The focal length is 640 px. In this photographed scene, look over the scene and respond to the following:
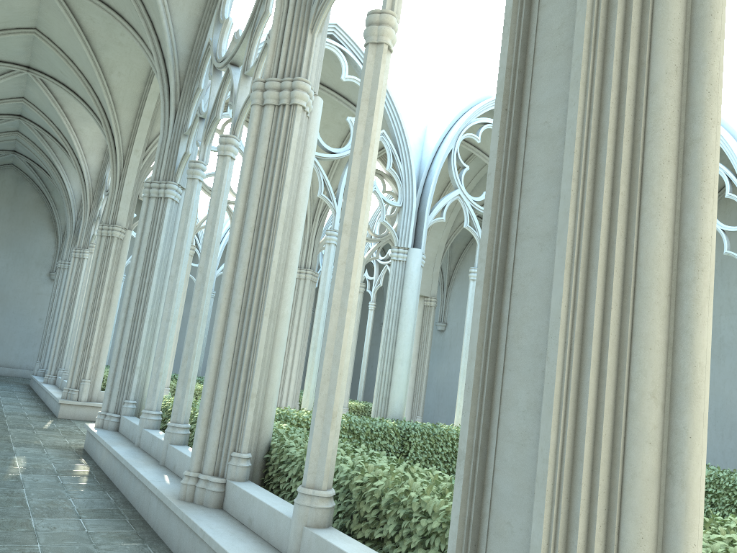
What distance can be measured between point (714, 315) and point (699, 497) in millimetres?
14964

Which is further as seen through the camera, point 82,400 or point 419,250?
point 82,400

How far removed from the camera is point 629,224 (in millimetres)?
2190

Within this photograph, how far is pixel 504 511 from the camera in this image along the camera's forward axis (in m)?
2.29

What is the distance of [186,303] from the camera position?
27118 millimetres

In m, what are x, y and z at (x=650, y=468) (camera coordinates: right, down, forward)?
(0.89, 0.60, 2.01)

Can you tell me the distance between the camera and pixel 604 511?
2.03 metres

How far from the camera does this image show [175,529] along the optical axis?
5024 millimetres

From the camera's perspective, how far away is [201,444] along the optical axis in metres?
5.28

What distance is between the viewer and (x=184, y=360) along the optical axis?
273 inches

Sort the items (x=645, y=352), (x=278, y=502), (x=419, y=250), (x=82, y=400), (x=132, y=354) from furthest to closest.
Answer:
(x=82, y=400)
(x=419, y=250)
(x=132, y=354)
(x=278, y=502)
(x=645, y=352)

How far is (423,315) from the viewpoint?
1776 cm

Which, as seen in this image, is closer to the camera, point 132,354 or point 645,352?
point 645,352

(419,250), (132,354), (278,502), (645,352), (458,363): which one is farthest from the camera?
(458,363)

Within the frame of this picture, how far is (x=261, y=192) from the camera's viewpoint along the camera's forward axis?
5.60 meters

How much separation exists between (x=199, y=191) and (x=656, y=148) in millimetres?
7081

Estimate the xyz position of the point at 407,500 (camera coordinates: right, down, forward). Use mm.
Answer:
(225, 1282, 3661)

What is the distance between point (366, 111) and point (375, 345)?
937 inches

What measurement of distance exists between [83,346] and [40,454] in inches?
202

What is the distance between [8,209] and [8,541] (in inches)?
888

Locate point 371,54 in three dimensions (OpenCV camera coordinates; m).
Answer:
(0.02, -1.55, 4.46)

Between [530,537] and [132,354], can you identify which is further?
[132,354]

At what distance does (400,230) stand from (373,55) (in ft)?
24.9
